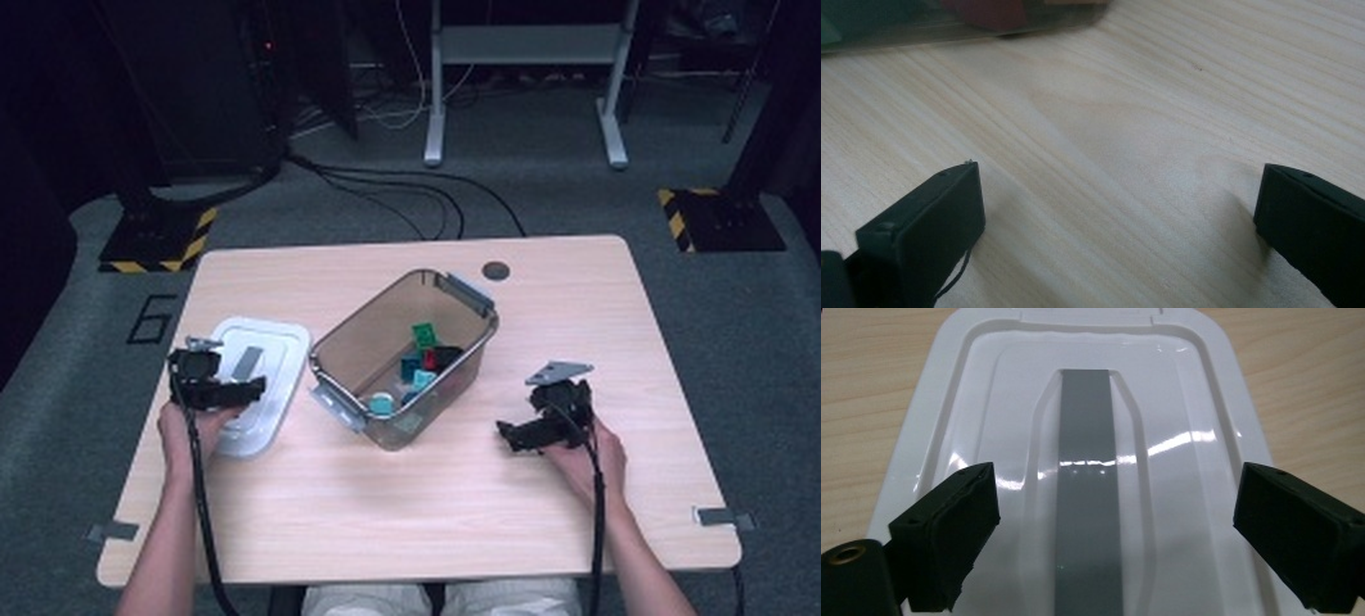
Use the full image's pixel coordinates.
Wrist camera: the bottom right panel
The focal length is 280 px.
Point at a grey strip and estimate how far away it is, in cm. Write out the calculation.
Pixel: (1087, 494)
Opposite edges: (1057, 492), (1118, 492)
Apparent size = 1118 - 1057 = 61 px
Actual size ~ 2.8 cm
Depth = focal length * actual size / apparent size = 280 * 2.8 / 61 = 12.9 cm
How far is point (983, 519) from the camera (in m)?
0.082
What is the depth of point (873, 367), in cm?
15.7
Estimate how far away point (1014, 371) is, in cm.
15.6
